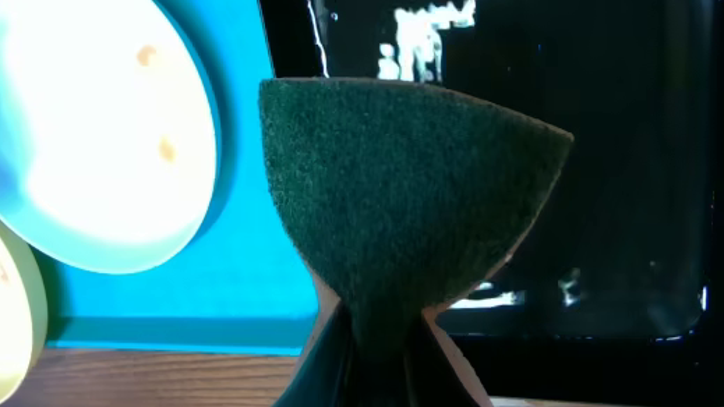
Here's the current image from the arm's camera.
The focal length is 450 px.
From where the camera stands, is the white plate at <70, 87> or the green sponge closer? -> the green sponge
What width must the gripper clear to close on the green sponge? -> 4.5cm
